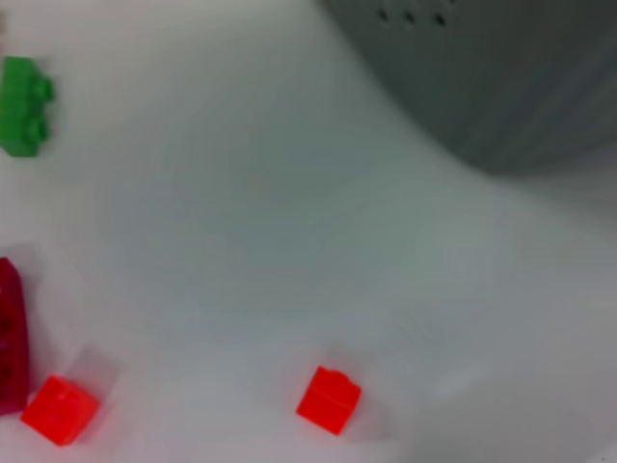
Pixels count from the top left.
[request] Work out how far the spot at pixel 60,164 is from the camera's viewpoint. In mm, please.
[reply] 216
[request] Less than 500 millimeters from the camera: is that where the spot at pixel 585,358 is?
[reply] yes
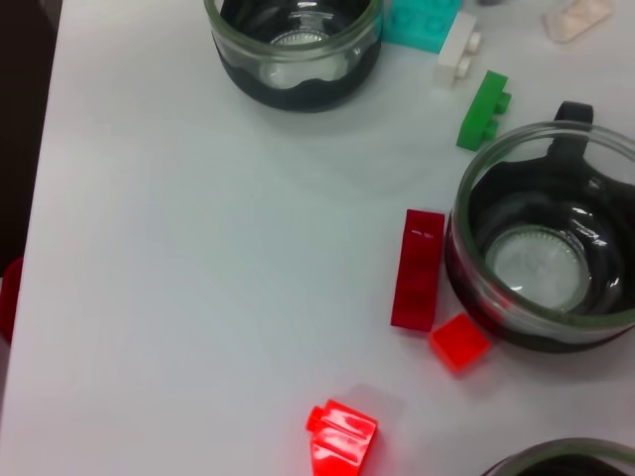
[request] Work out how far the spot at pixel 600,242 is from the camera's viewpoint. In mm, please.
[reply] 237
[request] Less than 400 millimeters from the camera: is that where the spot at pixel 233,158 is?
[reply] yes
